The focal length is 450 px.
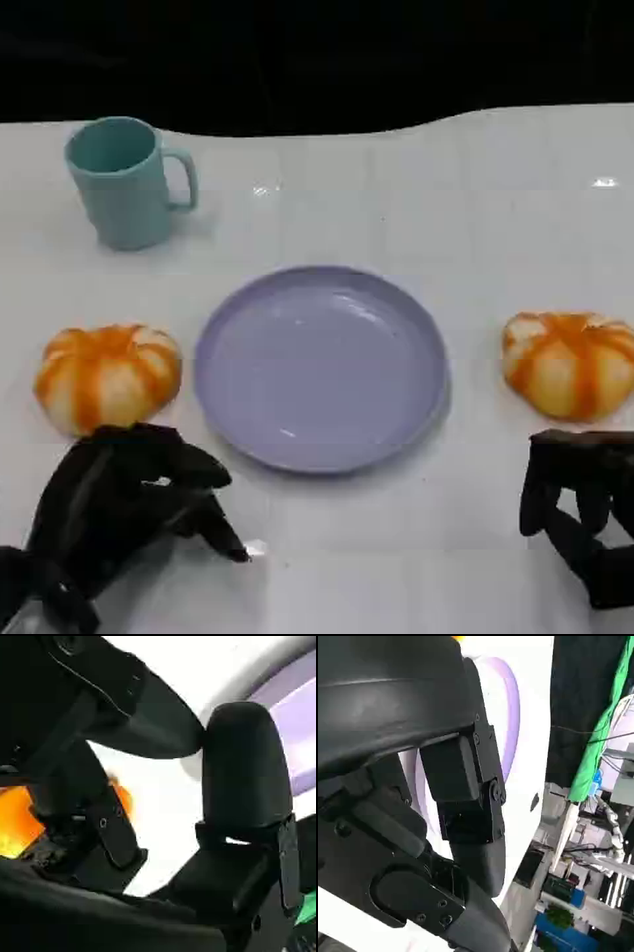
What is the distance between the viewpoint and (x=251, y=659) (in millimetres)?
237

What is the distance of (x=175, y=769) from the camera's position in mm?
307

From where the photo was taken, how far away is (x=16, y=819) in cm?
24.6

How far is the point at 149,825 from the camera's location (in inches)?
14.96

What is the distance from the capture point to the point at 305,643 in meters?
0.24

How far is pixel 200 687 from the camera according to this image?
0.24 metres

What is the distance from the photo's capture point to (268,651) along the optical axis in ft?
0.78

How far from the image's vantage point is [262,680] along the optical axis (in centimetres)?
25.6
